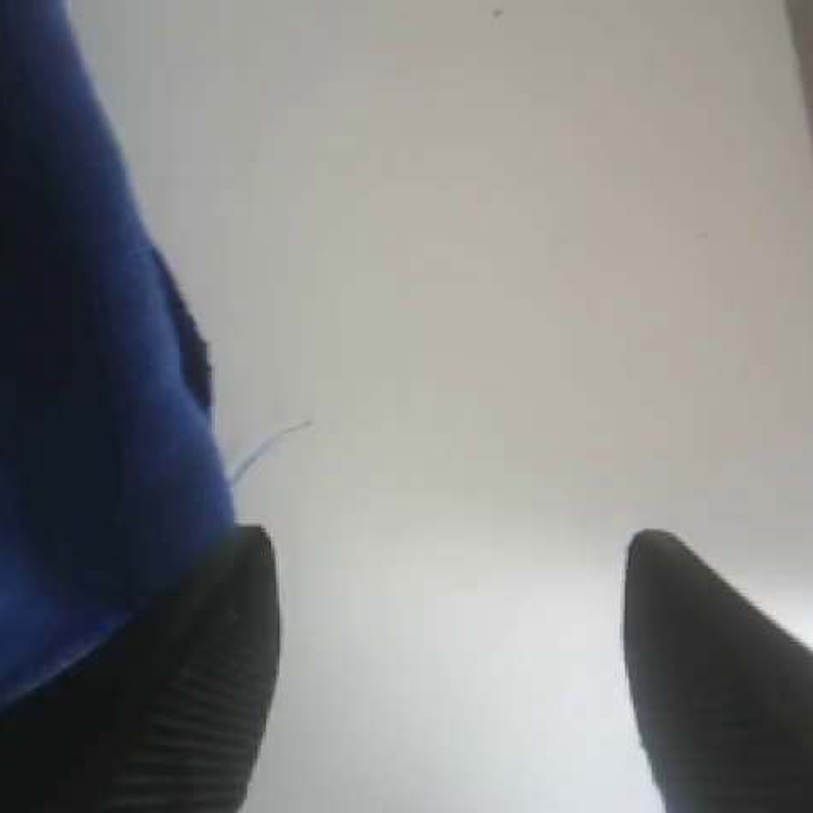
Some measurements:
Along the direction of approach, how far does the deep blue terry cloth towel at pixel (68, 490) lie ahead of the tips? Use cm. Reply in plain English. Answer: 3.6 cm or so.
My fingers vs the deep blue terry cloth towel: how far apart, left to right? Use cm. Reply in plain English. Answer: Roughly 6.9 cm to the left.
